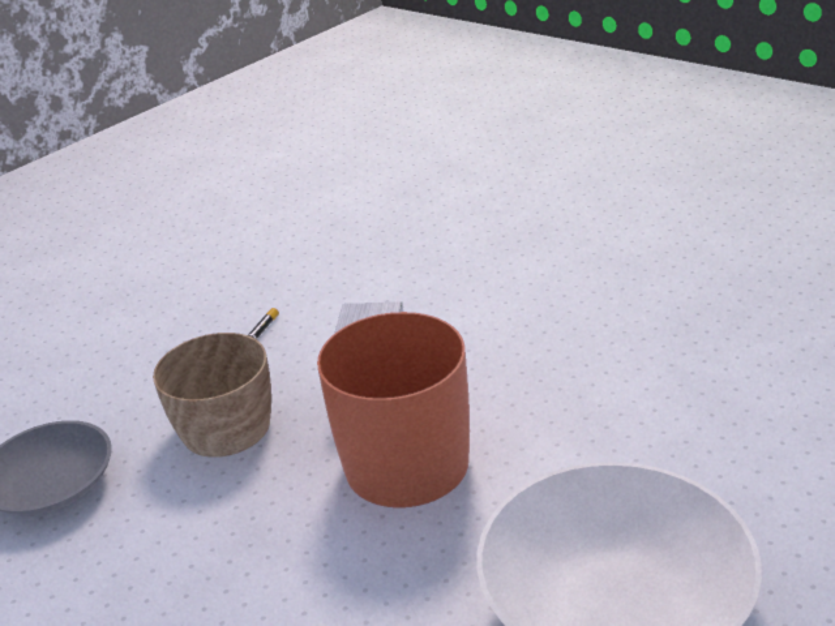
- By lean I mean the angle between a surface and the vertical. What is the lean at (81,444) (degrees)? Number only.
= 48
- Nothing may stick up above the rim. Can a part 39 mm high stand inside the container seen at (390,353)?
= yes
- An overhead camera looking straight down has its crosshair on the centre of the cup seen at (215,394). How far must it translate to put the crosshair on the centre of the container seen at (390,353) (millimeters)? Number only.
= 144
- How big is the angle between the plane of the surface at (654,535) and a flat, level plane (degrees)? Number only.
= 39
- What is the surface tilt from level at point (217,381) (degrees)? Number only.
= 79
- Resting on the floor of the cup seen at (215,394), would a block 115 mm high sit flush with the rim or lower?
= no
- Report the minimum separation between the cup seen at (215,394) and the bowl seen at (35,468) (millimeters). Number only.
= 42
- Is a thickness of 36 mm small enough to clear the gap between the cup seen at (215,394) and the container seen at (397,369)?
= yes
